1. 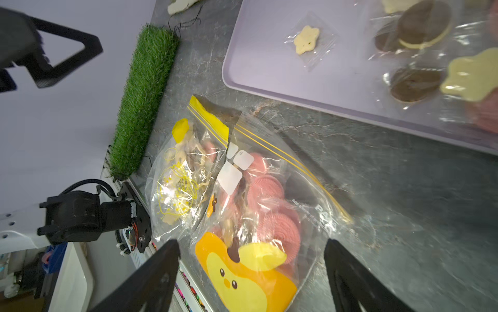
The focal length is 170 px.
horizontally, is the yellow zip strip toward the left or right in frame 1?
right

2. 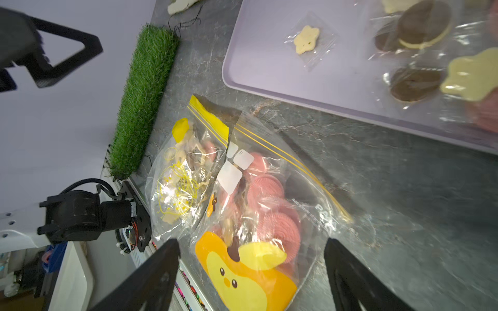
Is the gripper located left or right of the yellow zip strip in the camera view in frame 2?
left

